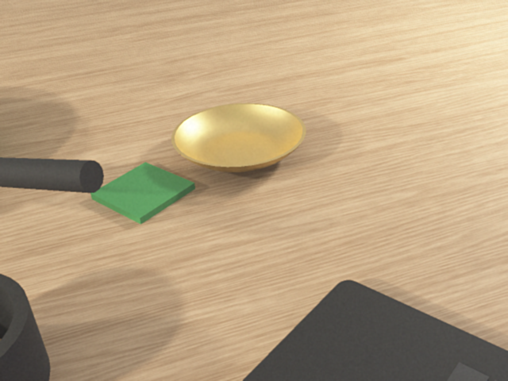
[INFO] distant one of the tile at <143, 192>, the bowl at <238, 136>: The bowl
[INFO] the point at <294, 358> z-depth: 32.7 cm
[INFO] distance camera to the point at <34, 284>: 40.8 cm
